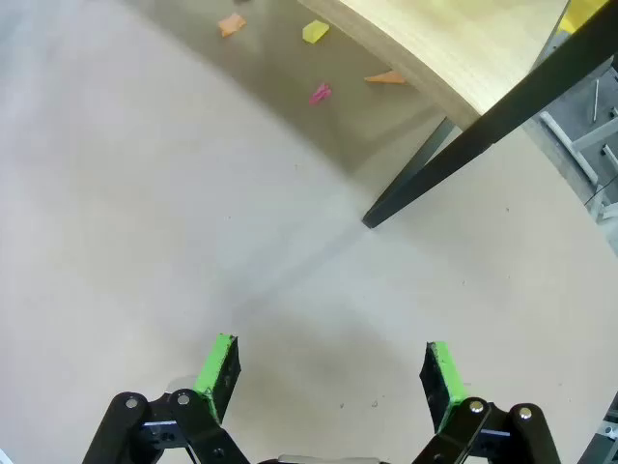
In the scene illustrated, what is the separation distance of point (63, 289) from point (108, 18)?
0.293m

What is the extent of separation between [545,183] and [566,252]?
0.208 feet

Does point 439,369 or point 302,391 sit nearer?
point 439,369

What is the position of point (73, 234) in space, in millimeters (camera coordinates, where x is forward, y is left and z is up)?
(256, 192, 6)

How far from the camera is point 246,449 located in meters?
0.227

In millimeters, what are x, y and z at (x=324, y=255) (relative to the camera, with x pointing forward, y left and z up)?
(249, -17, -10)

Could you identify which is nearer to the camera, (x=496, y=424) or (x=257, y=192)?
(x=496, y=424)

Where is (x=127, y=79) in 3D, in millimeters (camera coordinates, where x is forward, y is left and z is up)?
(279, 162, 152)

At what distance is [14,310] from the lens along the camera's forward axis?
0.246 meters

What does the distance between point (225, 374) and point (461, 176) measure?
0.227m

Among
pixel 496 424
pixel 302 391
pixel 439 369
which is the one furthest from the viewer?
pixel 302 391

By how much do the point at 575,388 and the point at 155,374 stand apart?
35.3 centimetres

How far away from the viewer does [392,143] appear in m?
0.262

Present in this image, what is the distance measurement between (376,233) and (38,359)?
0.308 meters

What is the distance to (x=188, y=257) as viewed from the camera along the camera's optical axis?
0.823 ft

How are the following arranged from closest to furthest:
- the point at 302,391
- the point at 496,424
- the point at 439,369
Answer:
1. the point at 496,424
2. the point at 439,369
3. the point at 302,391

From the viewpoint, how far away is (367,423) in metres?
0.228

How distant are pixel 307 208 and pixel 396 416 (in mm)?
166

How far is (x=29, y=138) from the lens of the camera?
0.896 feet

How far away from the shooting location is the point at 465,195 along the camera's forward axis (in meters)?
0.254

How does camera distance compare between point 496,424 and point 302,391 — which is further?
point 302,391

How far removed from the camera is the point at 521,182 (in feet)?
0.836

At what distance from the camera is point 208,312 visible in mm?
244
